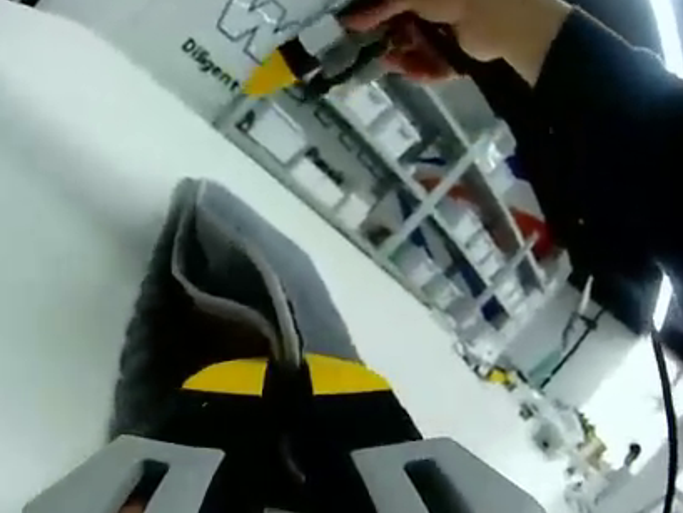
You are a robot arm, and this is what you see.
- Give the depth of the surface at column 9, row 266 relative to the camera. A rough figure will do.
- roughly 10 cm
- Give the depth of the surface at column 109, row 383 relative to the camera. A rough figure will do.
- roughly 11 cm
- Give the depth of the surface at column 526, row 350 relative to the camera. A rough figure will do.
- roughly 502 cm
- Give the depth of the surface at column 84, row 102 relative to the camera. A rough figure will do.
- roughly 27 cm
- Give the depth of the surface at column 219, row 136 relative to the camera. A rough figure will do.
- roughly 85 cm
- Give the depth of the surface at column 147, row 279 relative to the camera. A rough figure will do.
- roughly 18 cm
